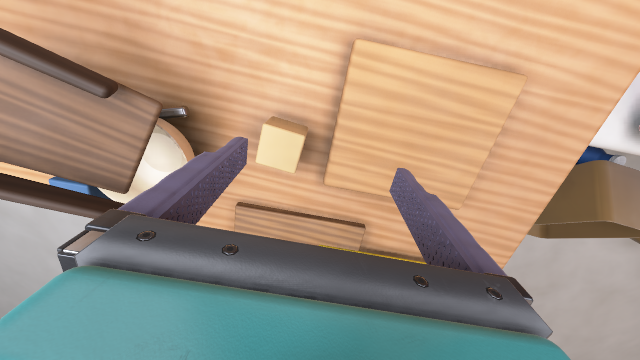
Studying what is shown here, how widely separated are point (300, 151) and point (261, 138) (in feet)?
0.15

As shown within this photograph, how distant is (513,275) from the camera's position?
1.46m

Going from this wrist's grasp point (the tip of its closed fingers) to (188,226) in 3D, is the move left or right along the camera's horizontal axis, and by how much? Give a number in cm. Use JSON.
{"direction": "left", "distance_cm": 4.3}

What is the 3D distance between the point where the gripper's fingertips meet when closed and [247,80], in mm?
164

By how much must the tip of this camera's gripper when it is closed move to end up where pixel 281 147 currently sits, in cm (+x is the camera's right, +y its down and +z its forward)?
(-4.6, -2.5, 6.6)

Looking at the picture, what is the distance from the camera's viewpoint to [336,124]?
29.3cm

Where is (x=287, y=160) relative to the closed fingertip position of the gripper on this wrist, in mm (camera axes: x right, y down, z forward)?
(-40, -11, 73)

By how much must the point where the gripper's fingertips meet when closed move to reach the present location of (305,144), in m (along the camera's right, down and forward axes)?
(-0.021, -0.036, 0.116)

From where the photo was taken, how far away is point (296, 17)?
26.3 cm

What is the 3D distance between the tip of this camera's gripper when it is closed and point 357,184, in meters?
0.13

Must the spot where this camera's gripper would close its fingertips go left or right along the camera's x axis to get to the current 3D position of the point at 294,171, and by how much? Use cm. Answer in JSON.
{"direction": "left", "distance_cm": 3.2}

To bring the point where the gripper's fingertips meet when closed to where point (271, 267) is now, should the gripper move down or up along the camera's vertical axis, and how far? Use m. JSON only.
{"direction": "down", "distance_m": 0.037}

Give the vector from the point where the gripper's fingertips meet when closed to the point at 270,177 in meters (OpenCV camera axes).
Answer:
(-0.073, 0.009, 0.138)

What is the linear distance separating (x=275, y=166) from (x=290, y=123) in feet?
0.19

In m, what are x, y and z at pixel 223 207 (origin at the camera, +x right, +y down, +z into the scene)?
(-0.150, 0.043, 0.370)

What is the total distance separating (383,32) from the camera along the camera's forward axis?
10.49 inches

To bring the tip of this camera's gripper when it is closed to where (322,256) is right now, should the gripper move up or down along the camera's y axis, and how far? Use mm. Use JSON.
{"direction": "down", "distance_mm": 36}

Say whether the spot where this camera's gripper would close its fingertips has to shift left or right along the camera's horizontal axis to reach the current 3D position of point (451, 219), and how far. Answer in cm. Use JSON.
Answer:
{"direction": "right", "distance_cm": 7.4}

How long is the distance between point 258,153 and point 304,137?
0.06 metres

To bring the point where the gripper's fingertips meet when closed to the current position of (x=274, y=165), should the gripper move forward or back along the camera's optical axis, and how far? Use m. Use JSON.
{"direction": "forward", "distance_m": 0.076}
